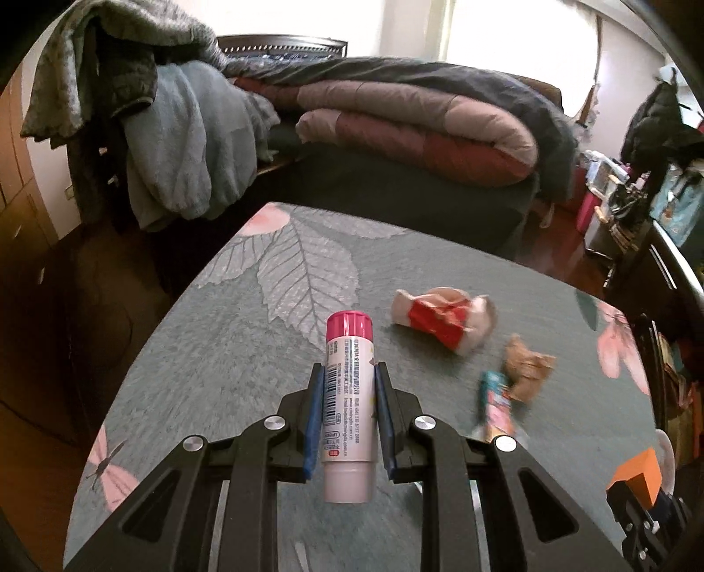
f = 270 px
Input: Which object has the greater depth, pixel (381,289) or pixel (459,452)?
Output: pixel (381,289)
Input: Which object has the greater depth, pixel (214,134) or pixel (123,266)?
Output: pixel (123,266)
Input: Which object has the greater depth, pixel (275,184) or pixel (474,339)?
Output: pixel (275,184)
